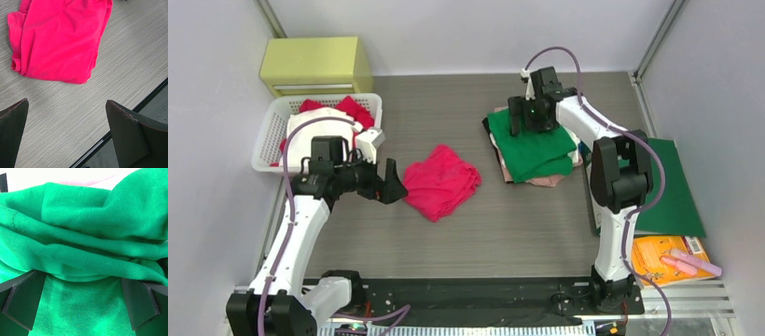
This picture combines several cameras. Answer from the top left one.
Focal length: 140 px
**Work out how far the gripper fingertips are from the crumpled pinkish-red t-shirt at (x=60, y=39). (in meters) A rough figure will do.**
0.14 meters

